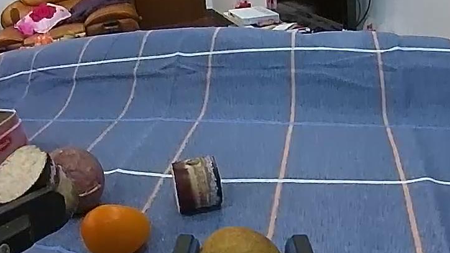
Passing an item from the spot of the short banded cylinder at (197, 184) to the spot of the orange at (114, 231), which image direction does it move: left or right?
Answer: left
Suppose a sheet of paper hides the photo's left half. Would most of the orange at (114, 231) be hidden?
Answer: yes
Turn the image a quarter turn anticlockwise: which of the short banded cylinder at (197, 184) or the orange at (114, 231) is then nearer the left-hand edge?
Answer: the short banded cylinder
